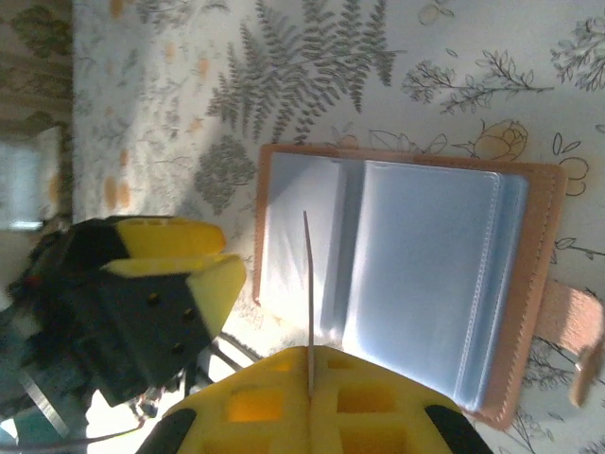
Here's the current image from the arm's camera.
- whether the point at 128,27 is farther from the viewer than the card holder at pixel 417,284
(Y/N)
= Y
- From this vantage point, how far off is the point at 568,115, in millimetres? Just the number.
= 127
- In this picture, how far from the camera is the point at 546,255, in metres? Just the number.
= 0.132
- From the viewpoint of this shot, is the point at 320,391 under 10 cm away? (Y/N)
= Y
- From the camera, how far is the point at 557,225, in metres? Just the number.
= 0.130
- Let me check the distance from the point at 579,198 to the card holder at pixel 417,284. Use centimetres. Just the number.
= 6.7
